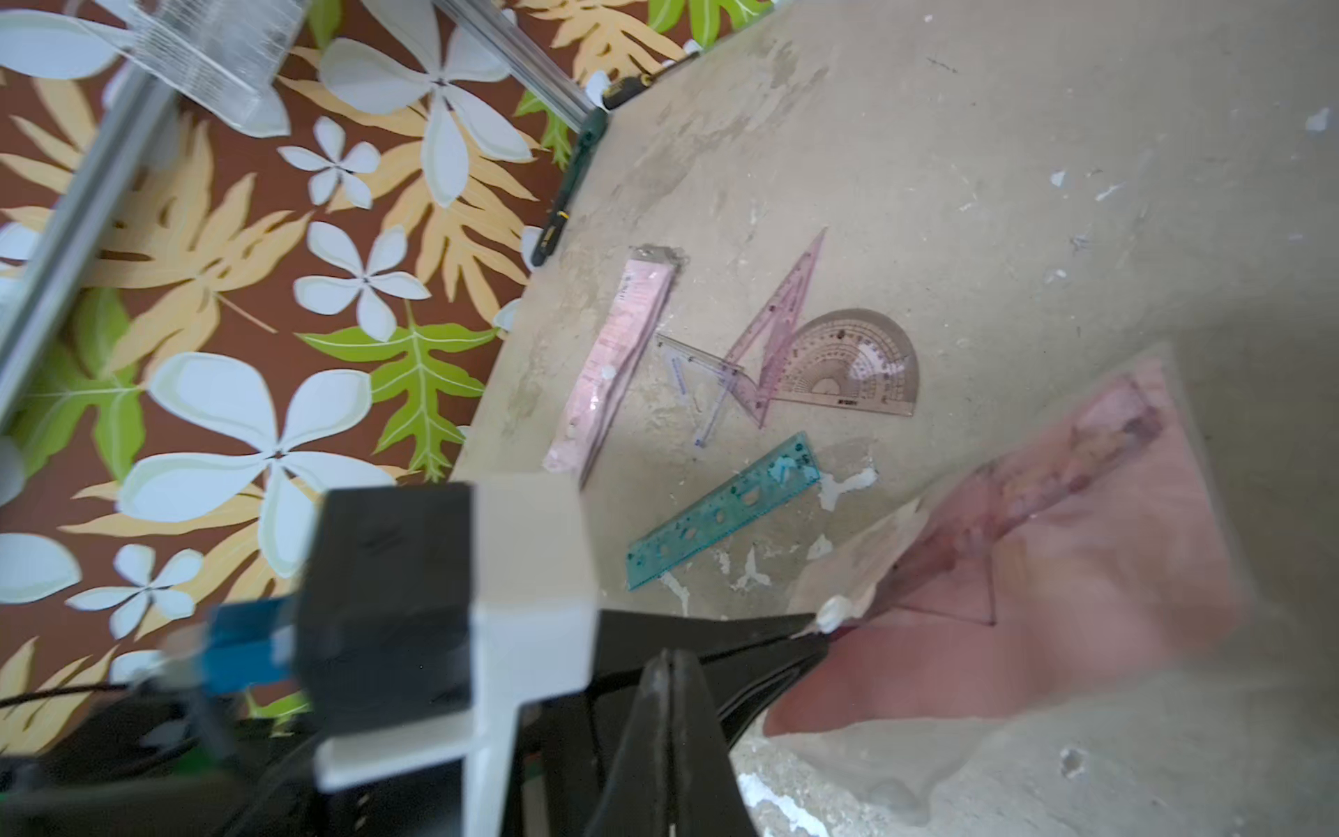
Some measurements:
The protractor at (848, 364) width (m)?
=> Probably around 0.056 meters.
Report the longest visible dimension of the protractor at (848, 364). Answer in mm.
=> I'd put the protractor at (848, 364) at 82 millimeters.
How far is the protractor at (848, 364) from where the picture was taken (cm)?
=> Somewhere near 26.6 centimeters.
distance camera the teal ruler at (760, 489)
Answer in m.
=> It's about 0.282 meters away.
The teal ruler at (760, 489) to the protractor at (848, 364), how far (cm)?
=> That's roughly 8.4 centimeters.
